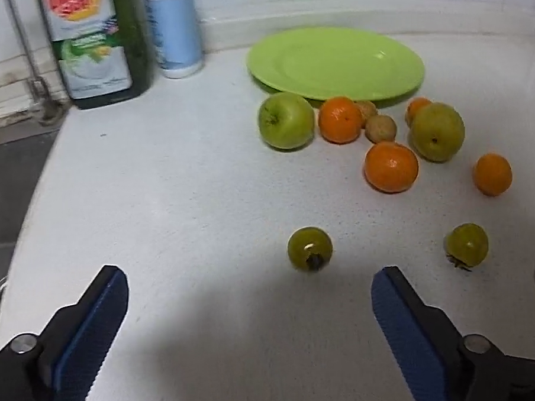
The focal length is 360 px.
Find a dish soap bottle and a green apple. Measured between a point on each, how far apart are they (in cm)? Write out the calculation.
Dish soap bottle: at (87, 10), depth ≈ 33.9 cm
Green apple: at (284, 117), depth ≈ 29.7 cm
Difference across the image ≈ 24.3 cm
Depth difference = 33.9 − 29.7 = 4.2 cm
Distance = √(difference across the image² + depth difference²) = √(24.3² + 4.2²) = 24.7 cm
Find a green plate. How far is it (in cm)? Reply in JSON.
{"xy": [318, 64], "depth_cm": 44.4}
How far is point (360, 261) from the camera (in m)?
0.23
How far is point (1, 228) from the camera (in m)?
0.51
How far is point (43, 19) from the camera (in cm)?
33.9
